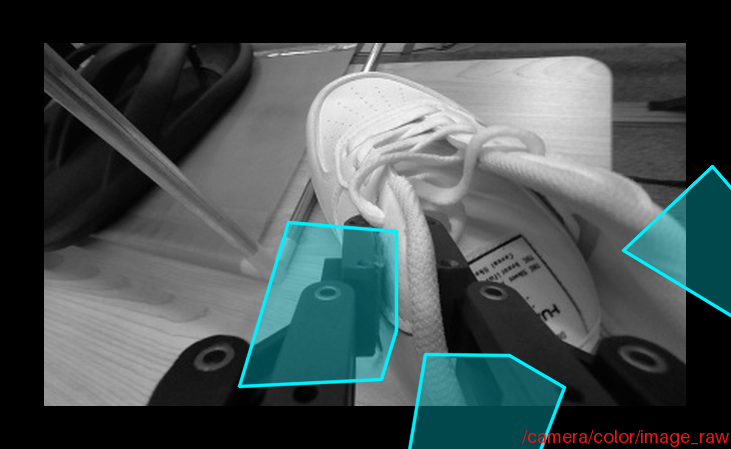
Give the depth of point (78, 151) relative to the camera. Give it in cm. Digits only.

28.9

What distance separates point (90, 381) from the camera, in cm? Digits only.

20.6

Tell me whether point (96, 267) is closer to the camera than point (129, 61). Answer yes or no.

Yes

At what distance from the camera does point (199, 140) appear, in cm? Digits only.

30.4

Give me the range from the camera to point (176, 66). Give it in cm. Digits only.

28.7

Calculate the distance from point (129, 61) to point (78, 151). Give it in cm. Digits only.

9.8

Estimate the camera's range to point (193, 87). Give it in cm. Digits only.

31.3

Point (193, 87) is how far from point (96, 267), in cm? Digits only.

18.1

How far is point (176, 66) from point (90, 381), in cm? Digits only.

25.1

